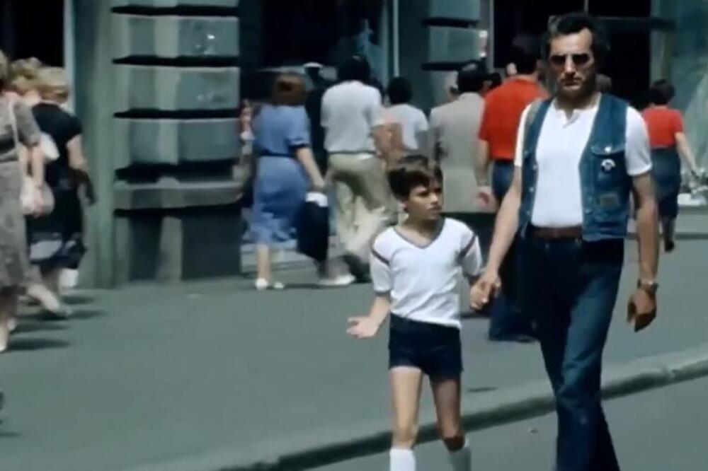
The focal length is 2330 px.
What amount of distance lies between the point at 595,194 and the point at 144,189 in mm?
9440

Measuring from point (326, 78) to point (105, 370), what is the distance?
844 cm

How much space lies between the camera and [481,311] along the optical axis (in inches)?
350

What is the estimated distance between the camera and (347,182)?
59.2 feet

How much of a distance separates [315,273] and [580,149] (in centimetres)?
1093

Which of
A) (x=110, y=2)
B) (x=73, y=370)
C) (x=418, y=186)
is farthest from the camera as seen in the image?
(x=110, y=2)

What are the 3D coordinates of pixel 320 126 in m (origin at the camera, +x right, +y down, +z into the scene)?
(-0.29, -0.93, 19.83)

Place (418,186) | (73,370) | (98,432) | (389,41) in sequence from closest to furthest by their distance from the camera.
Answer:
(418,186), (98,432), (73,370), (389,41)

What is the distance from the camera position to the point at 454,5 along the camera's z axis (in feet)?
69.7

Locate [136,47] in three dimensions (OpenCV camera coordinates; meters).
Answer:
(-1.61, -1.40, 17.33)

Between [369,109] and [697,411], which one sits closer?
[697,411]

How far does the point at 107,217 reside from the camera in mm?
17359

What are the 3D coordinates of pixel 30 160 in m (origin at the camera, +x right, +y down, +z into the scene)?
(-1.92, -0.45, 13.88)

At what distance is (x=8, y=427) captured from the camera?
33.9 ft

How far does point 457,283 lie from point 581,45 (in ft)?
3.37

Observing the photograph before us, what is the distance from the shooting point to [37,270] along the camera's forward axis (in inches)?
588

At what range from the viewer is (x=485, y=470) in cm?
997

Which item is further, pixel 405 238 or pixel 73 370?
pixel 73 370

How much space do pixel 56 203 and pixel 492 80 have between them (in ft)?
14.5

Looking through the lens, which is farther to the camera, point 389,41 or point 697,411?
point 389,41

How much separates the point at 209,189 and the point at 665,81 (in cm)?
691

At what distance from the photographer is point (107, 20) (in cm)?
1727

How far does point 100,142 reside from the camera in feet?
57.0
